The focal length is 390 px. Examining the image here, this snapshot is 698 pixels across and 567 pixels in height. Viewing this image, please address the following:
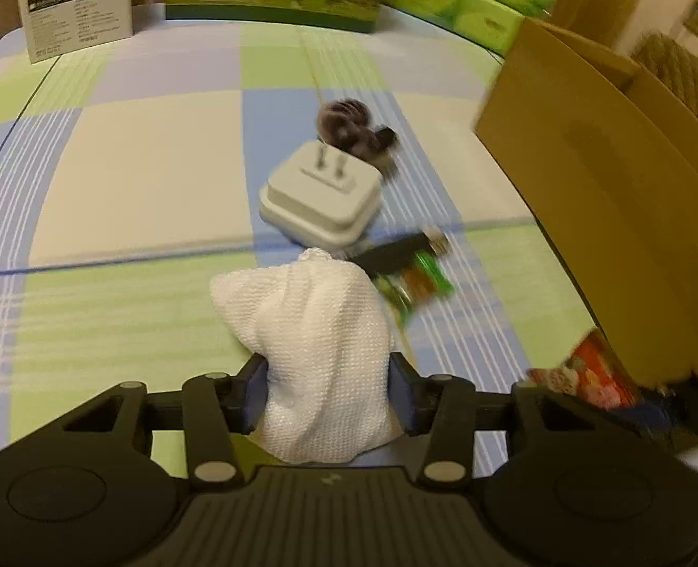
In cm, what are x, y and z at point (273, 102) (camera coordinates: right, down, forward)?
(-6.3, -15.2, 30.1)

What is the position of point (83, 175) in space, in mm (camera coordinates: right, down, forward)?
(-183, -73, 218)

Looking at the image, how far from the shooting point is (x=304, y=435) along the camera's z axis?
0.405 ft

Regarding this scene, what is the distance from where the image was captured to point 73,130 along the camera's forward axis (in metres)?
0.238

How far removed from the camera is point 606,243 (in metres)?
0.225

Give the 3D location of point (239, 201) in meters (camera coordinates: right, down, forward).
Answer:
(-0.068, -0.051, 0.235)

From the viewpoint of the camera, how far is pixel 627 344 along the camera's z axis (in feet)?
0.710

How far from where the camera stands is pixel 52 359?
155 mm

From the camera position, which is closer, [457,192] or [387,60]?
[457,192]

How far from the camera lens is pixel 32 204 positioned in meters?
0.196

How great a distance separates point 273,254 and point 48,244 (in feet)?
0.472

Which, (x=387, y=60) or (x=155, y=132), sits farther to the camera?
(x=387, y=60)

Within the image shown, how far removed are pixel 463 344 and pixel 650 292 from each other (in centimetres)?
13.1

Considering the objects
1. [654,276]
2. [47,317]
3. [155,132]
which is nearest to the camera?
[47,317]

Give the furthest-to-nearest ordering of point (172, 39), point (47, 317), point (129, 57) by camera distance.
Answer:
1. point (172, 39)
2. point (129, 57)
3. point (47, 317)

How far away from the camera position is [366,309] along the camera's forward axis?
5.34 inches

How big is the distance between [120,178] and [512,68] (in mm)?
313

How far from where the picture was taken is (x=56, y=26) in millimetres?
261

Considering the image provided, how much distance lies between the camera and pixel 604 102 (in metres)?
0.196

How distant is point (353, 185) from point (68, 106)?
10.51 inches

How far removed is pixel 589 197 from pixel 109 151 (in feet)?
1.132

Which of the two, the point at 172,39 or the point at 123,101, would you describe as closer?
the point at 123,101

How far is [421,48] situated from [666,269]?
1.318 ft
